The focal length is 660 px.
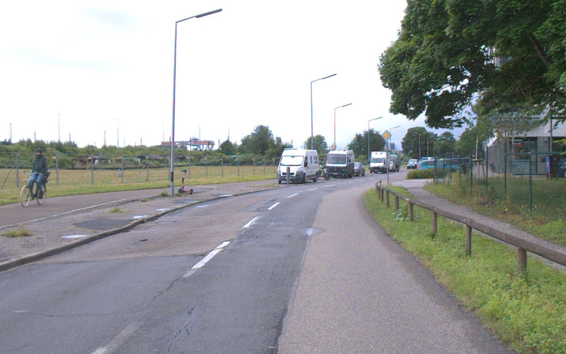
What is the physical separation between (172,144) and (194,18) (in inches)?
244

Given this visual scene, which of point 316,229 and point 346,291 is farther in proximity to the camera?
point 316,229

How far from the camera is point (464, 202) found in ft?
71.4

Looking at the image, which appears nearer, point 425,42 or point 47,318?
point 47,318

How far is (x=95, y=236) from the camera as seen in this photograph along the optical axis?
597 inches

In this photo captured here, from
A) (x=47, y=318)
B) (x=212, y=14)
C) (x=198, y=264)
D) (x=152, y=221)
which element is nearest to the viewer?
(x=47, y=318)

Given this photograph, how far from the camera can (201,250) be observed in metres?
11.6

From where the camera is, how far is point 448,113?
2555cm

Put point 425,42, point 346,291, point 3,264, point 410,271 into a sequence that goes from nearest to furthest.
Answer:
1. point 346,291
2. point 410,271
3. point 3,264
4. point 425,42

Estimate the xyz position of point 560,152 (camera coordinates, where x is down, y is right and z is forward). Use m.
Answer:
(-0.47, 5.62, 13.04)

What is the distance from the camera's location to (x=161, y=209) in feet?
79.7

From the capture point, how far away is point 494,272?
7.54 m

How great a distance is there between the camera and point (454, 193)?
86.7ft

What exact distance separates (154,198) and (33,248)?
17.5 m

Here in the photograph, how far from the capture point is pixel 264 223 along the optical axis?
54.2 ft

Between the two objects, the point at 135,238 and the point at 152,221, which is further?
the point at 152,221

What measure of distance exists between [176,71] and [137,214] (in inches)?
502

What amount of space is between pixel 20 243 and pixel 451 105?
18.6 m

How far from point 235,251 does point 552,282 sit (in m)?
5.56

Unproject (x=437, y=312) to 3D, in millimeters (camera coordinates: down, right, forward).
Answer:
(1285, 1536, 6511)

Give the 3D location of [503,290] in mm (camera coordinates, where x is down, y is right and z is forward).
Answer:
(1112, 2267, 6683)

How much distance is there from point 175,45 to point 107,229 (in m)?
17.7

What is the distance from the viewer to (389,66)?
24.6m
